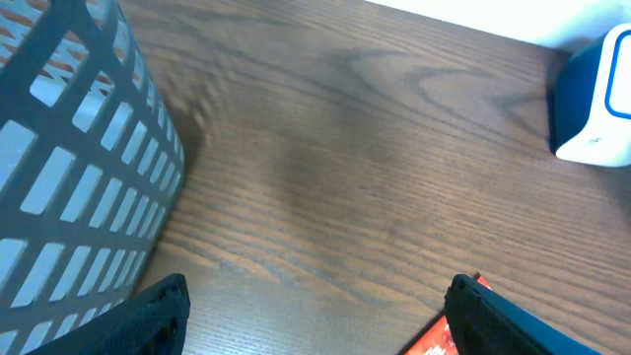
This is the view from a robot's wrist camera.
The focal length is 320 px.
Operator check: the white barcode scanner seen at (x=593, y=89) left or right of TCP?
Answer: Right
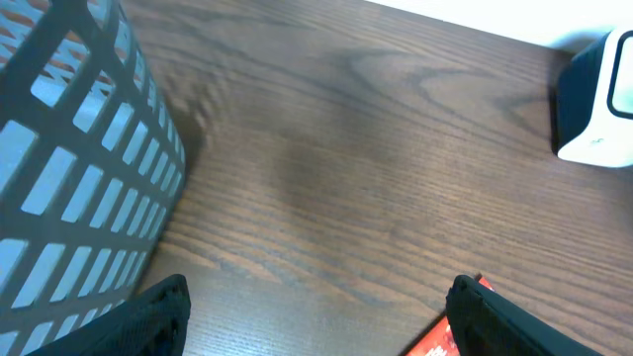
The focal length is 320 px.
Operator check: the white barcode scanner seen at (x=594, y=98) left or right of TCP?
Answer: Right
